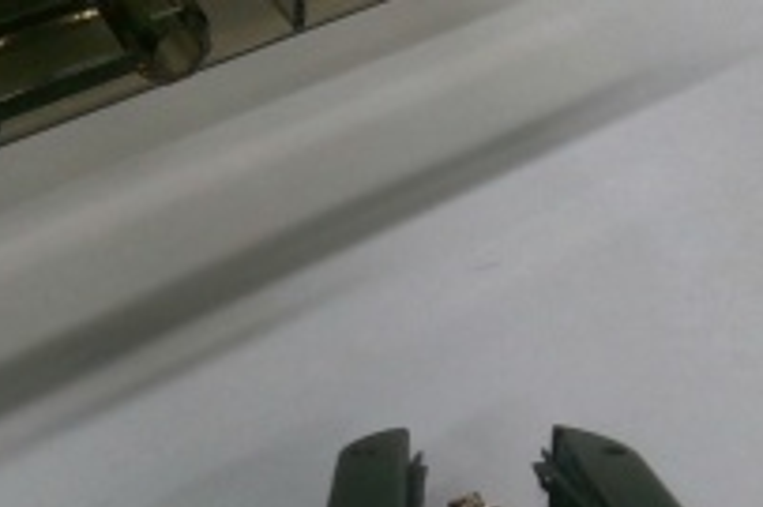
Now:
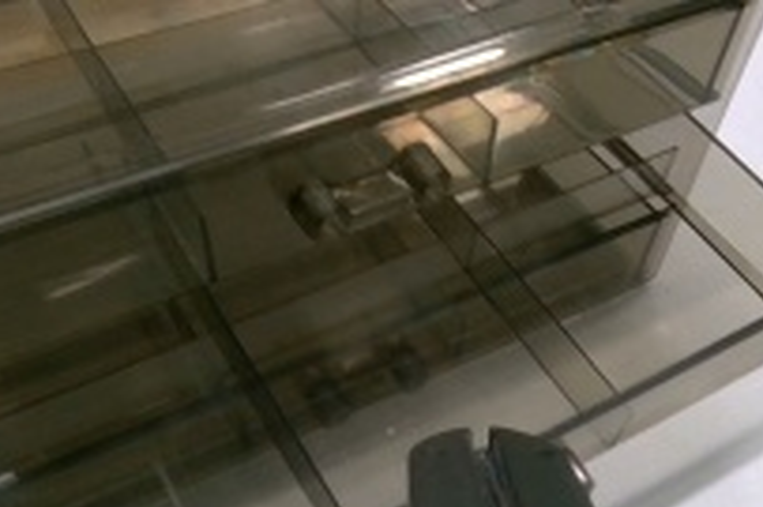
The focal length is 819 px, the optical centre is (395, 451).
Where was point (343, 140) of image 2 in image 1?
out of view
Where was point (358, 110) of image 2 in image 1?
out of view
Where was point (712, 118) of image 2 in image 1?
out of view
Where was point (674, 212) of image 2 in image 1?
out of view
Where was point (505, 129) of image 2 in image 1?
out of view
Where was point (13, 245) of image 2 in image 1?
out of view
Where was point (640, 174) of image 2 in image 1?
out of view
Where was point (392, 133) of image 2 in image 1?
out of view
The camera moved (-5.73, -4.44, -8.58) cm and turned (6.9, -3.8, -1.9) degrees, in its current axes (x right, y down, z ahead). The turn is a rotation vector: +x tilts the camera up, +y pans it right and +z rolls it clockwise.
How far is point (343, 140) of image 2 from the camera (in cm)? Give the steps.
In image 1: out of view, so can't triangulate
Estimated depth ≈ 16.6 cm
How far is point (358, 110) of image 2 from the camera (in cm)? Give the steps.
In image 1: out of view, so can't triangulate
Estimated depth ≈ 16.2 cm
